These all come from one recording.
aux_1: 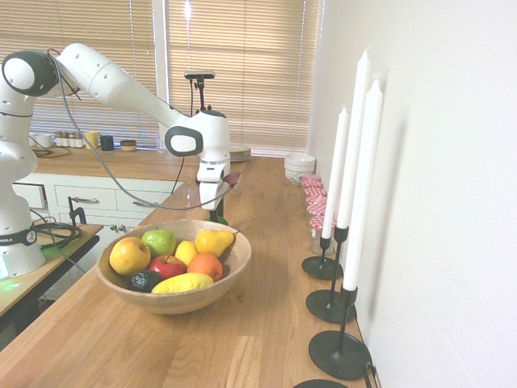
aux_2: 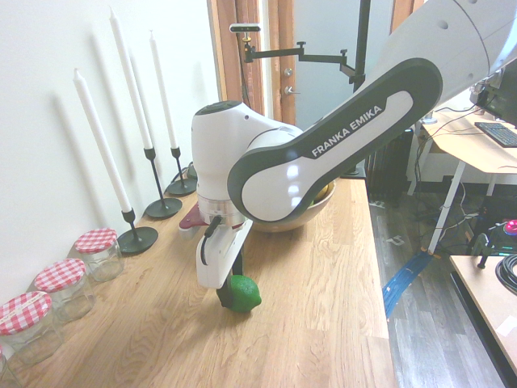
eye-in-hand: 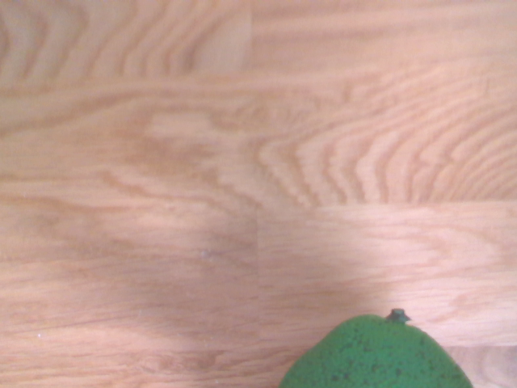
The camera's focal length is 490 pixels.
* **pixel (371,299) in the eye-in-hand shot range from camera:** 167 mm
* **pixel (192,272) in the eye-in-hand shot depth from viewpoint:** 171 mm
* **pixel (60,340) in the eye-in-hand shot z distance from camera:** 174 mm
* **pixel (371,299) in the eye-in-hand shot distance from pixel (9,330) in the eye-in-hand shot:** 127 mm
